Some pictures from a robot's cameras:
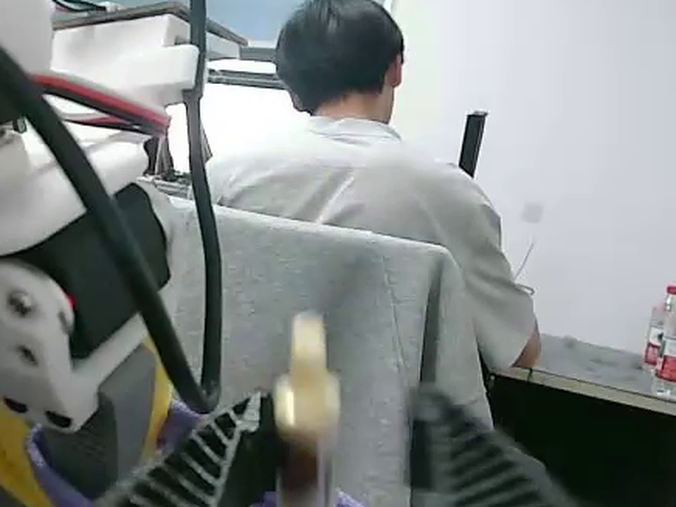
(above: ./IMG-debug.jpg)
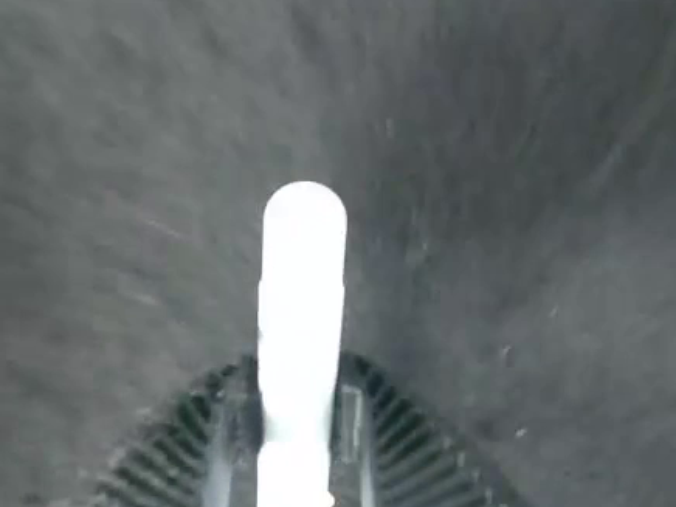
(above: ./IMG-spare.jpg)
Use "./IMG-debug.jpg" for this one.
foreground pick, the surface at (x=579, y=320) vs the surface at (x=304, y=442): The surface at (x=304, y=442)
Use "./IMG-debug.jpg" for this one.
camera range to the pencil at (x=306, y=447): 0.12 m
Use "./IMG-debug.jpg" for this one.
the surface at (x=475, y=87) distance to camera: 2.03 m
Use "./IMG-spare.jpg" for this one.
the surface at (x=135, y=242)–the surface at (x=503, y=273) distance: 0.09 m
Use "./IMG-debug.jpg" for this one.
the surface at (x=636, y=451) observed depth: 1.52 m
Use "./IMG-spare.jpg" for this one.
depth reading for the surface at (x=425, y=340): 0.17 m
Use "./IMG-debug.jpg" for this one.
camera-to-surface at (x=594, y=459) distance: 1.55 m
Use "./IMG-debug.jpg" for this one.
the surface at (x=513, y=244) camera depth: 1.99 m
